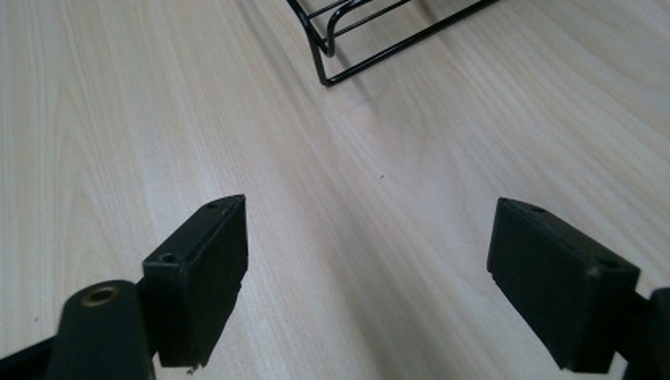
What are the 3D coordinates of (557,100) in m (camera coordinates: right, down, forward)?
(0.113, -0.045, 0.173)

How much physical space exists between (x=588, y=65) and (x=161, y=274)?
0.216m

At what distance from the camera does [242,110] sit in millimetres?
199

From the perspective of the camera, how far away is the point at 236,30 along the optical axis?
0.732ft

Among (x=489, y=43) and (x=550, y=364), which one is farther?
(x=489, y=43)

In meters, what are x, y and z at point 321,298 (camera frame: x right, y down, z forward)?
(-0.006, 0.049, 0.154)

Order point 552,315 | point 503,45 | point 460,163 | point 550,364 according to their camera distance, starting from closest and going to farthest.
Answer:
point 552,315
point 550,364
point 460,163
point 503,45

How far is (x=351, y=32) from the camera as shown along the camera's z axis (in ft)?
0.686

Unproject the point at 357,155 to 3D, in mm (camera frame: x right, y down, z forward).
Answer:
(12, -17, 177)

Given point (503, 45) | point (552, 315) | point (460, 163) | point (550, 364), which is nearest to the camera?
point (552, 315)

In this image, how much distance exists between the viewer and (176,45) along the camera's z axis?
0.742 ft

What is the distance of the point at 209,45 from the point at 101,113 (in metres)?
0.079

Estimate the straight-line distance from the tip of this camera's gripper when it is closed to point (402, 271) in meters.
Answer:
0.055

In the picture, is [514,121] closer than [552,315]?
No

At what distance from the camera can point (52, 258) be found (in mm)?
180

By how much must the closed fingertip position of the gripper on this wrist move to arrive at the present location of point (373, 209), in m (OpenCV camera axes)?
(0.010, 0.003, 0.053)

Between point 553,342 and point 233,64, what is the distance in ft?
0.687

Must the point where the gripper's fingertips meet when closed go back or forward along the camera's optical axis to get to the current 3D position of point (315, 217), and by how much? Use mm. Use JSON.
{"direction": "forward", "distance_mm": 56}

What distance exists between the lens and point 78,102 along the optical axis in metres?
0.219

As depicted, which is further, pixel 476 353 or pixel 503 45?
pixel 503 45

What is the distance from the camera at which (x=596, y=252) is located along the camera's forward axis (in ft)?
0.223

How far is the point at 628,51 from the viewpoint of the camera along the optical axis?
0.177m

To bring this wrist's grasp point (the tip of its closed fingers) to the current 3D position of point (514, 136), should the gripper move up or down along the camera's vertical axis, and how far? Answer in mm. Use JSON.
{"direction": "up", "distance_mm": 33}

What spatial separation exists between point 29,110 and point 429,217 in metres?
0.259

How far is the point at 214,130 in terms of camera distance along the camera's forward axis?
0.644 feet

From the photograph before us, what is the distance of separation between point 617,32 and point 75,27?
0.347 m

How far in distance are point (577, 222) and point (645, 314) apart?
10.3 cm
